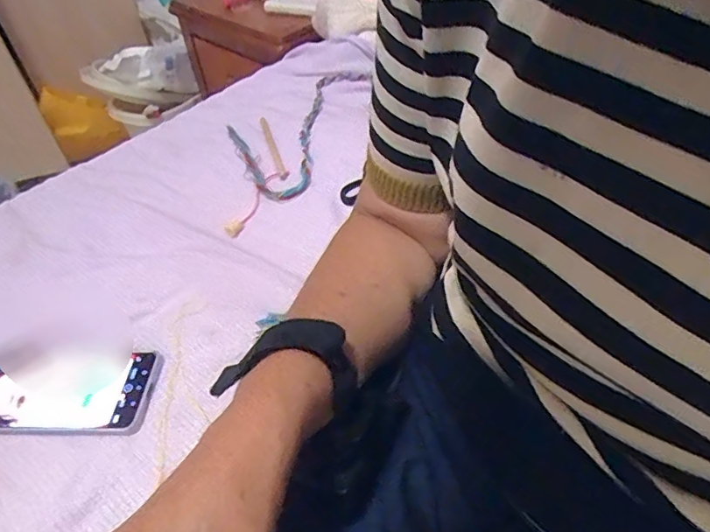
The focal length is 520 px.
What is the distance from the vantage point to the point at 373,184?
0.34 meters

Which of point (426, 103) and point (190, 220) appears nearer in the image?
point (426, 103)

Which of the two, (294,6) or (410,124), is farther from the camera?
(294,6)

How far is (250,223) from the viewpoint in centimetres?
59.1

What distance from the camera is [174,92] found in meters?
1.44

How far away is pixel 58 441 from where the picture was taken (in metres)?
0.41

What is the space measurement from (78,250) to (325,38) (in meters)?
0.56

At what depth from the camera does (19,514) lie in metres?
0.37

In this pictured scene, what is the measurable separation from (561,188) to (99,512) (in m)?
0.37

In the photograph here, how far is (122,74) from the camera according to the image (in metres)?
1.36

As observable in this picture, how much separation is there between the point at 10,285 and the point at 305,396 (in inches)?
17.32

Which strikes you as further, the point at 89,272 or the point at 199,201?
the point at 199,201

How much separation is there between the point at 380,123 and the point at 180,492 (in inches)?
8.61

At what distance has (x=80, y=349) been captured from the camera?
1.562 ft

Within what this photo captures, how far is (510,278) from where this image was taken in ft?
0.67

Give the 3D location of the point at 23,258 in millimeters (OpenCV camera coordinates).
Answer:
(-354, -8, 552)

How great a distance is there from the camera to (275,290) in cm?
53.1

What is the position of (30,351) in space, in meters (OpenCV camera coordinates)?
(-0.291, 0.077, 0.464)

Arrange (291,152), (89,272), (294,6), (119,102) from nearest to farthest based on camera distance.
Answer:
1. (89,272)
2. (291,152)
3. (294,6)
4. (119,102)

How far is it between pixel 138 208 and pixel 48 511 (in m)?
0.36

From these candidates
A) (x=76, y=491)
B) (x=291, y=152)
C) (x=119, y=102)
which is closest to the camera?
(x=76, y=491)

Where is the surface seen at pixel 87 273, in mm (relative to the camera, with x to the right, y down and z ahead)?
(-279, 8, 540)

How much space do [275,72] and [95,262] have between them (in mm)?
501
